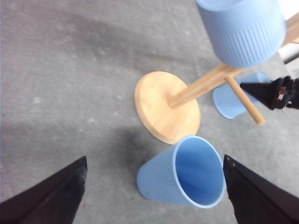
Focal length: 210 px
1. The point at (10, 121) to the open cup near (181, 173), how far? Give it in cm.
24.4
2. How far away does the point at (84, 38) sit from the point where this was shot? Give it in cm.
37.1
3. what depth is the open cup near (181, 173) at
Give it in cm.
33.0
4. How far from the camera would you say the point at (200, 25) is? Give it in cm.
61.8
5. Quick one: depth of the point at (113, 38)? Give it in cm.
41.0
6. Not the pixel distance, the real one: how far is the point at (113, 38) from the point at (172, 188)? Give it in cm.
30.2
